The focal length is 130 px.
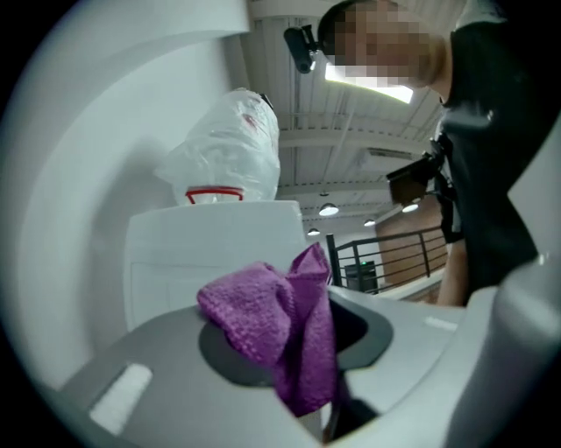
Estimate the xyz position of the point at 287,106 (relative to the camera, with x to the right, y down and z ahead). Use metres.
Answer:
(0.042, -1.806, 1.652)

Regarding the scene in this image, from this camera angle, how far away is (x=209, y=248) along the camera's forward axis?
12.7 cm

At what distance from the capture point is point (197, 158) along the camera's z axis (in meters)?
0.193

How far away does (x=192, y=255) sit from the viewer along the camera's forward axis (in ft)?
0.407

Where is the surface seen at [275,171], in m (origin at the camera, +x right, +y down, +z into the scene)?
(-0.024, -0.129, 0.320)

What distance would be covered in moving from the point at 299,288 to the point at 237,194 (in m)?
0.199

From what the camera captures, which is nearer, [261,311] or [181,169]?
[261,311]

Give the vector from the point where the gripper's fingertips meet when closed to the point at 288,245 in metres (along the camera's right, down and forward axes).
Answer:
(-0.004, -0.030, 0.025)

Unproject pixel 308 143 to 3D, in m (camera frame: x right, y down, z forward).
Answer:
(0.391, -1.365, 2.041)

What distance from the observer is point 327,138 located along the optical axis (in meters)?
2.049

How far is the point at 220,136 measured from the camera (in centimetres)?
21.4

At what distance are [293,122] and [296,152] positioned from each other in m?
0.669

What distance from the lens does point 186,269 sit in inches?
4.70

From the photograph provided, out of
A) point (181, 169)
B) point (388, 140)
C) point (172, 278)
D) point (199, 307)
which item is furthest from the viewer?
point (388, 140)

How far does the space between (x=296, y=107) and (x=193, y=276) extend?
2.439 meters

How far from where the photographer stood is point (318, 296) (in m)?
0.079

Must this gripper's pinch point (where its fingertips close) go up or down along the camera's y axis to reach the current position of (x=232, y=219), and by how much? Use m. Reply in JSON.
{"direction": "up", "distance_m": 0.057}

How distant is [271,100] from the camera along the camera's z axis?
154.5cm

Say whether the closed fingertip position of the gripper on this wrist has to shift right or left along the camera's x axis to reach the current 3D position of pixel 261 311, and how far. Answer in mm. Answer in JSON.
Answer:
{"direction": "left", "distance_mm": 22}

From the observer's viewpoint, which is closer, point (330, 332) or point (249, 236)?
point (330, 332)

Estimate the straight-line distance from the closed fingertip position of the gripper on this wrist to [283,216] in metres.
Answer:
0.070

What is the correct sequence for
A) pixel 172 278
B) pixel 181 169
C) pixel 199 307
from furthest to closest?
1. pixel 181 169
2. pixel 172 278
3. pixel 199 307

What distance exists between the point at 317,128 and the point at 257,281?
269.1cm

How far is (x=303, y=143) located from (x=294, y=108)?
59.0cm

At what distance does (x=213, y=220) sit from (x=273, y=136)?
340mm

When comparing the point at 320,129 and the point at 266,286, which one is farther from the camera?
the point at 320,129

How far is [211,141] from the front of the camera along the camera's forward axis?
0.672 feet
